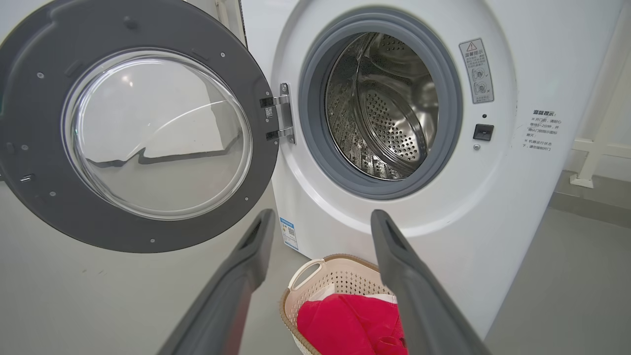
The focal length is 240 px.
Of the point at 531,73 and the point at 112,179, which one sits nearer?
the point at 531,73

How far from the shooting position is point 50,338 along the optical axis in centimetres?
61.4

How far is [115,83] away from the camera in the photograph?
15.09 inches

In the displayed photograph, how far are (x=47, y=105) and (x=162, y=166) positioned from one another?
0.587 feet

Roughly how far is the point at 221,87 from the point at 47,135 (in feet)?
0.932

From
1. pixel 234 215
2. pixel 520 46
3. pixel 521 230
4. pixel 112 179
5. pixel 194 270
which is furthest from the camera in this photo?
pixel 194 270

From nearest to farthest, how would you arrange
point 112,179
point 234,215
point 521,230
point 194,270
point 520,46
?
point 520,46
point 521,230
point 112,179
point 234,215
point 194,270

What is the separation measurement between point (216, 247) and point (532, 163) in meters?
0.925

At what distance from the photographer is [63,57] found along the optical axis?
33.6 centimetres

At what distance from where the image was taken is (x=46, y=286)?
0.792m

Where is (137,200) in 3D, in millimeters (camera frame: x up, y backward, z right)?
(-6, -455, -336)

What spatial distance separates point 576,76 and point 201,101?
54.7cm

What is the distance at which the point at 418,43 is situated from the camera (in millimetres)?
344

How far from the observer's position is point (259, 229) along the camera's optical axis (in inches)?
3.66

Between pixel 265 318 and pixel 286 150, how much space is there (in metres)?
0.444

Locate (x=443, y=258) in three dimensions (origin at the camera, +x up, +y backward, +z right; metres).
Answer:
(-0.112, -0.444, 0.238)

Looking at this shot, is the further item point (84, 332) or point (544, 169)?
point (84, 332)

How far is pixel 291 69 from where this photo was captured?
52.8 cm

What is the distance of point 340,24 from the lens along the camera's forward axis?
0.411 metres

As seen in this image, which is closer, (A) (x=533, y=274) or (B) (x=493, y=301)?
(B) (x=493, y=301)

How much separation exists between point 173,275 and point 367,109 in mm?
862

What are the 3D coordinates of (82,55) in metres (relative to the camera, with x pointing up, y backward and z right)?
(0.215, -0.347, -0.350)

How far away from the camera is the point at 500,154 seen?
1.093ft
